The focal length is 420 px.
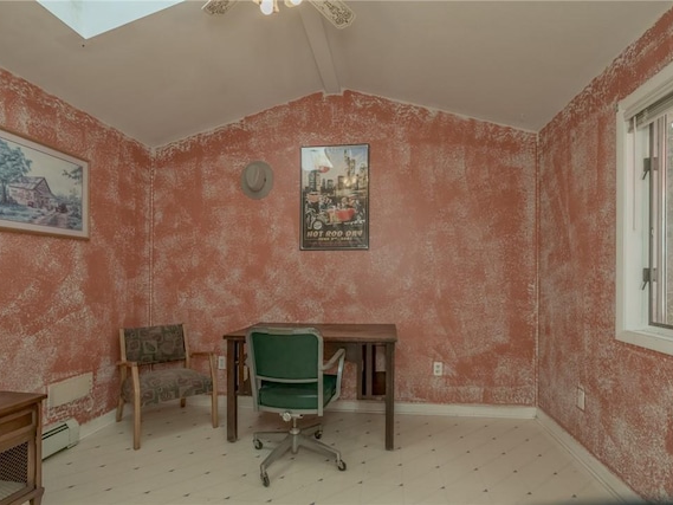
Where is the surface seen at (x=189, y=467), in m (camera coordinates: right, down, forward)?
(-0.93, 1.37, 2.61)

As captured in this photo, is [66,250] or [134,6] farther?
[66,250]

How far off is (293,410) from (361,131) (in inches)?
96.3

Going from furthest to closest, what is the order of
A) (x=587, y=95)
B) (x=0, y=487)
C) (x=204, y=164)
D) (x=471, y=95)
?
1. (x=204, y=164)
2. (x=471, y=95)
3. (x=587, y=95)
4. (x=0, y=487)

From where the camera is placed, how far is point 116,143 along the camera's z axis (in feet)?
11.3

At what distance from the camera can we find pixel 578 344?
2.82 meters

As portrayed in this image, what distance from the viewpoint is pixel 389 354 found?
9.67 feet

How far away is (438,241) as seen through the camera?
3.68 meters

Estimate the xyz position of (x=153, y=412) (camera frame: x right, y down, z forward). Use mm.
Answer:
(-1613, 1403, 3609)

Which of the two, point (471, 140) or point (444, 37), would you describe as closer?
point (444, 37)

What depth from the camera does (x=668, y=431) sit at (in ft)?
6.35

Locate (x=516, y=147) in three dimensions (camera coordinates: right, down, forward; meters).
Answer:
(1.55, -0.91, 3.64)

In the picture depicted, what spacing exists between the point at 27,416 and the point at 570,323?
3289 millimetres

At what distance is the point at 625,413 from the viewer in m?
2.27

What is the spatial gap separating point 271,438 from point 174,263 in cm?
189

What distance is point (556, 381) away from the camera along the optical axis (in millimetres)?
3177

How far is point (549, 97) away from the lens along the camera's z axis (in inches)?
120

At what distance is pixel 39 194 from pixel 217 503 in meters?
2.21

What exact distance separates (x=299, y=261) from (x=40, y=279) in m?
1.95

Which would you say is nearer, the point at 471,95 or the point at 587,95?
the point at 587,95

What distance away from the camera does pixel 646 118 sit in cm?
217

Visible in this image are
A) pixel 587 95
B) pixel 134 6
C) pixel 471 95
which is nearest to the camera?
pixel 134 6

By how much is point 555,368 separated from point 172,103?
3.63 m
